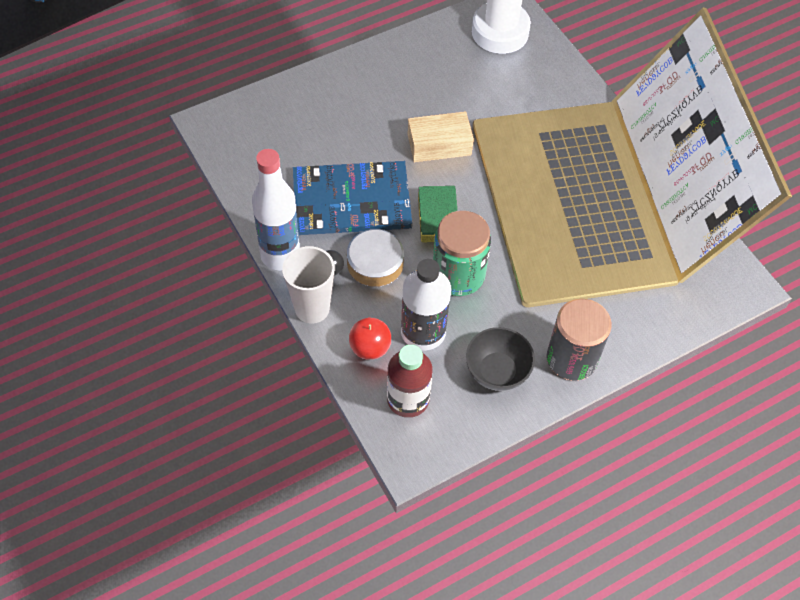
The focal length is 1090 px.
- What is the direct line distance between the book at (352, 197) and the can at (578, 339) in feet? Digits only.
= 1.5
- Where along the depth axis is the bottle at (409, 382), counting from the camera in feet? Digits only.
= 4.7
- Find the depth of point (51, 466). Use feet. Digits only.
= 8.1
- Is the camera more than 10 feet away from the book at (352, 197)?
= no
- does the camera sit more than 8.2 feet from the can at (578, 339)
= no
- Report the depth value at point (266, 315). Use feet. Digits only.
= 8.8
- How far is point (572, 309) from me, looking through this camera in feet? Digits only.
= 4.8
